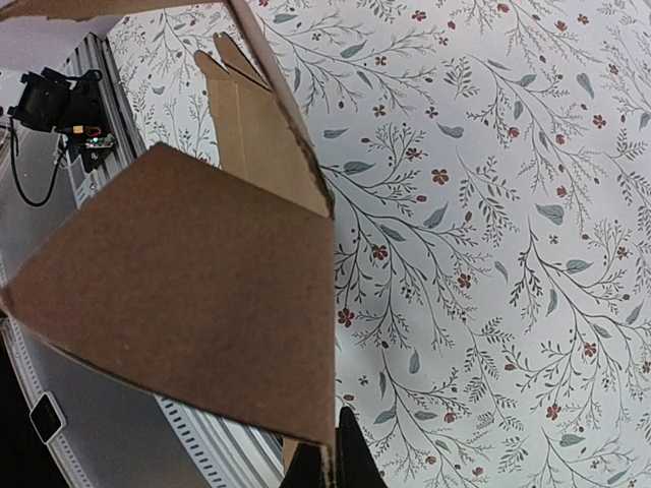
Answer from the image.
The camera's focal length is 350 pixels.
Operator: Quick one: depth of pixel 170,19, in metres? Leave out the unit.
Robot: 0.429
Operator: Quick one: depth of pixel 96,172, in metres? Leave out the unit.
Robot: 0.443
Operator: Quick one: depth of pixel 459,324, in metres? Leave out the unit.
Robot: 0.315
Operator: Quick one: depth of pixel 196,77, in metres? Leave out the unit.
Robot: 0.405
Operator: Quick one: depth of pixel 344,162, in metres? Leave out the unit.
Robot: 0.350
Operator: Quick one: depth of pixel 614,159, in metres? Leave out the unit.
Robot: 0.275
